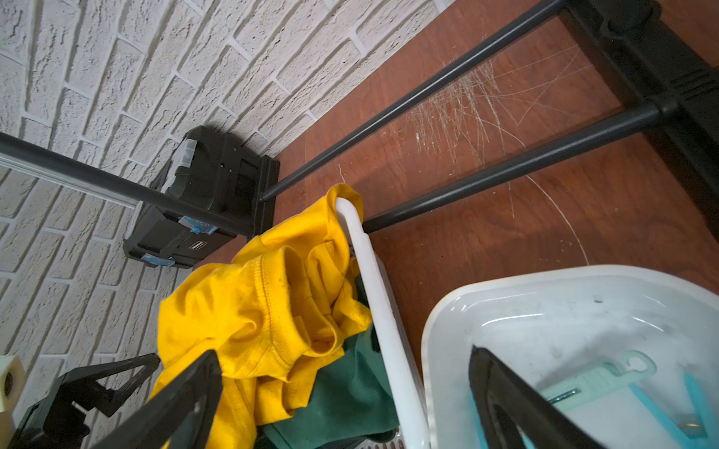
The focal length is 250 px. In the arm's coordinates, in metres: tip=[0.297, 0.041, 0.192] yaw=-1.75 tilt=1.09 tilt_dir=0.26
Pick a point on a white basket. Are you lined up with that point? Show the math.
White basket: at (370, 287)
Where the gripper would land if lowered straight down: (482, 361)
Error right in the picture ≈ -0.046 m
Error up in the picture ≈ 0.049 m
Picture right, in the arm's axes = (cos(yaw), sin(yaw)) = (cos(-1.75), sin(-1.75)) = (-0.178, -0.984)
Picture up, in the arm's axes = (-sin(yaw), cos(yaw)) = (0.984, -0.178)
Move = error right * picture right + error up * picture up = -0.046 * (-0.178, -0.984) + 0.049 * (0.984, -0.178) = (0.056, 0.037) m
Target = tip + move = (0.297, 0.041) + (0.056, 0.037) = (0.353, 0.078) m
Distance to move = sqrt(0.056^2 + 0.037^2) = 0.067 m
Lined up (within 0.02 m)? 0.067 >= 0.02, so no
